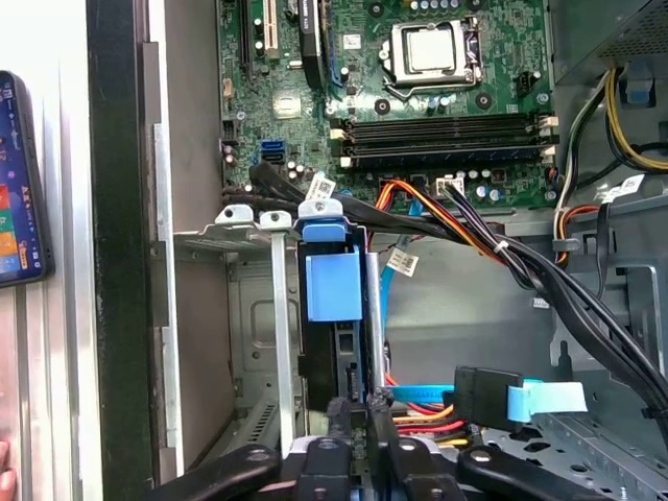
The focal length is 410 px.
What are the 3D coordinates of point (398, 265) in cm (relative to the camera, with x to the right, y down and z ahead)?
(4.1, 0.7, 26.3)

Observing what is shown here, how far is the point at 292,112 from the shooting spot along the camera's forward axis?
305 millimetres

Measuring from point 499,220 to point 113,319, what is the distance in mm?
264

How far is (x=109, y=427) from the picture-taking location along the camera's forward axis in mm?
144

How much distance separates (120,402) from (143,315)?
0.031 meters

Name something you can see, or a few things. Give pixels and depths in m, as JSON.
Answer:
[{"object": "metal drive cage", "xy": [242, 312], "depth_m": 0.315}, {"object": "phone", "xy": [20, 177], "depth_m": 0.316}, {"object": "disk", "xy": [331, 288], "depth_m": 0.161}]

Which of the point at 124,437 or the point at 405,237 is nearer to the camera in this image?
the point at 124,437

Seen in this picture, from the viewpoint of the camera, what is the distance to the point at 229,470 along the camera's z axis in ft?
0.318

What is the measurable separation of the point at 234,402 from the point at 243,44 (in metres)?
0.259

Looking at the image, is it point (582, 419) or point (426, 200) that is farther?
point (582, 419)

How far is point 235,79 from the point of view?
30.7 cm

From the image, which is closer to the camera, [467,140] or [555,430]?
[555,430]

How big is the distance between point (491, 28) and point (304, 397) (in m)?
0.295

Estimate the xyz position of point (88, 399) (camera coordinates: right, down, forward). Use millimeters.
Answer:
(-195, 114, 323)

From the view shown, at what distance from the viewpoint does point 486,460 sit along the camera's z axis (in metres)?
0.105

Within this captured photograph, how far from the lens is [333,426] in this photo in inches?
5.20

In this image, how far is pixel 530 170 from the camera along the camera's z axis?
301mm

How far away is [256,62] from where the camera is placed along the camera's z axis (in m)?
0.307
